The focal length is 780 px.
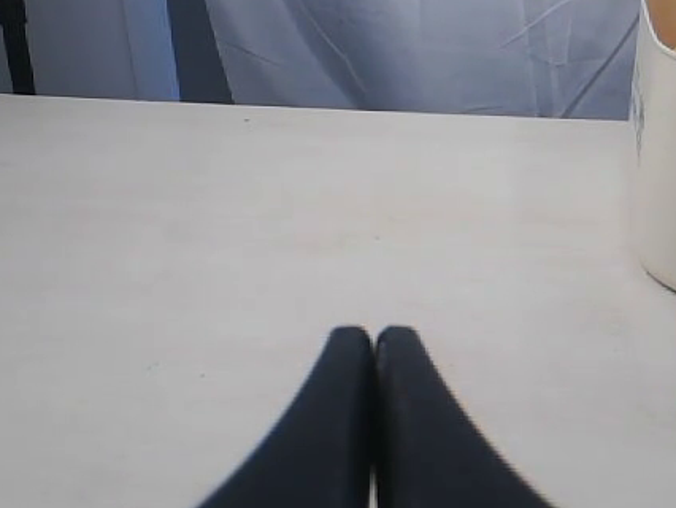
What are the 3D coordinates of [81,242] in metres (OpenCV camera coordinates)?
(-0.168, -0.009, 0.525)

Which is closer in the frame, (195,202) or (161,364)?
(161,364)

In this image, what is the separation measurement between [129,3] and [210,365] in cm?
72.0

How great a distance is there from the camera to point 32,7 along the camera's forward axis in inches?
38.93

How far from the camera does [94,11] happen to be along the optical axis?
1.00m

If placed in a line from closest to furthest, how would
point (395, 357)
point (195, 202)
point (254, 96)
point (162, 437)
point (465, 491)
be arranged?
point (465, 491) → point (395, 357) → point (162, 437) → point (195, 202) → point (254, 96)

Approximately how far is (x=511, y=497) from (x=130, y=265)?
450 mm

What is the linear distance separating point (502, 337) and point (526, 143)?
250mm

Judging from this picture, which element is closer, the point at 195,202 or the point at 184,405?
the point at 184,405

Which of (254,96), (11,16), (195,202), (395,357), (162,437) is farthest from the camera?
(254,96)

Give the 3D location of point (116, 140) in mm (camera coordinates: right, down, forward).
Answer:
(-184, -95, 655)

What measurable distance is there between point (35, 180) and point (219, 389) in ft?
0.93

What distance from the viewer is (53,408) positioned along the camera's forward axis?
15.73 inches

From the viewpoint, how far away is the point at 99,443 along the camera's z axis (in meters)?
0.38

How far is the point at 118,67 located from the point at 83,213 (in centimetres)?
54.9

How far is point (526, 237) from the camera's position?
0.51 m

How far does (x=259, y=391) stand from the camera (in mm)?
404

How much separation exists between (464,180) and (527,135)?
0.10 meters

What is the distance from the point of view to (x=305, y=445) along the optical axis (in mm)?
85

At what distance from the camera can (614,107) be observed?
0.82m

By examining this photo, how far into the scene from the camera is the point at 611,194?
0.56 metres

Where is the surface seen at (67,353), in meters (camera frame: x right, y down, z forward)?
(-0.144, 0.052, 0.434)

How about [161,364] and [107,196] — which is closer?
[161,364]
